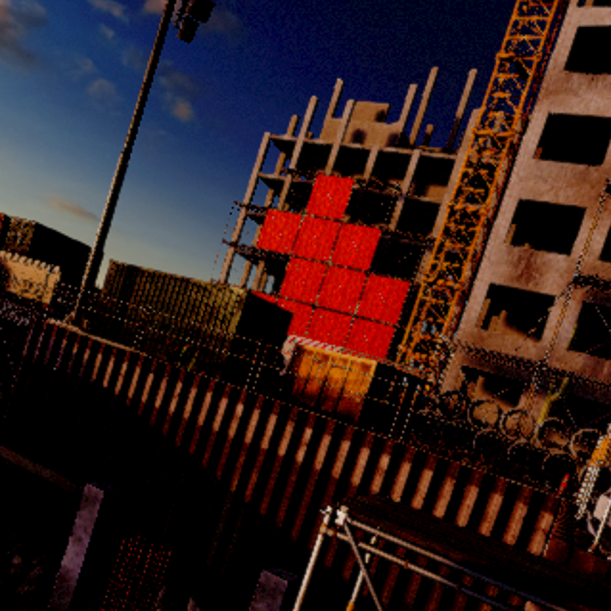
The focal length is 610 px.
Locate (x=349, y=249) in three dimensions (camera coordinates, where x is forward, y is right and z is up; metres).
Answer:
(57.52, 3.76, 4.55)

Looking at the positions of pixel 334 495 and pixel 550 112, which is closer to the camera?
pixel 334 495

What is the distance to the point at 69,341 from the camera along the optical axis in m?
18.2

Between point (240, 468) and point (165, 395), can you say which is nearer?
point (240, 468)

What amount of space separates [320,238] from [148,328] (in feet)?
139

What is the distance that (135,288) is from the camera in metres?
19.8

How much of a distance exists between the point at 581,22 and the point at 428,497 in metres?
26.3

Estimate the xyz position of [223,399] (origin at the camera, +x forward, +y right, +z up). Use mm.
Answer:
(15690, -2176, -2494)

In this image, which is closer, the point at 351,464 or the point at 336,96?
the point at 351,464

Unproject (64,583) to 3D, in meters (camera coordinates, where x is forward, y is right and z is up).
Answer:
(13.32, -5.77, -6.60)

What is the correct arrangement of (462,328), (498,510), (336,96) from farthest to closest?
(336,96), (462,328), (498,510)

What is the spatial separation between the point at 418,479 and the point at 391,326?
1617 inches

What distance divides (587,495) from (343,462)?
6.13m

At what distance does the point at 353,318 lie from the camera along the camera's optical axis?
183 ft

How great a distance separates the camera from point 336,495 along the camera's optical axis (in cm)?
1392

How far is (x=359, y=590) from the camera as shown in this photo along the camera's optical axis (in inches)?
209

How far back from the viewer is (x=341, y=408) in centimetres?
1570

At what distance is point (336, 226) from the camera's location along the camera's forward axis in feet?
192

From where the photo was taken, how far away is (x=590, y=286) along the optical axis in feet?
92.1

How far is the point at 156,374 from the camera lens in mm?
16688

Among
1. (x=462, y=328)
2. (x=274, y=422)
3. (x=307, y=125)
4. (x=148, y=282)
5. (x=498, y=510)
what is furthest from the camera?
(x=307, y=125)

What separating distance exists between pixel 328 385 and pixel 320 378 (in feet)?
1.46

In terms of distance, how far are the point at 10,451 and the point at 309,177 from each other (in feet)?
166
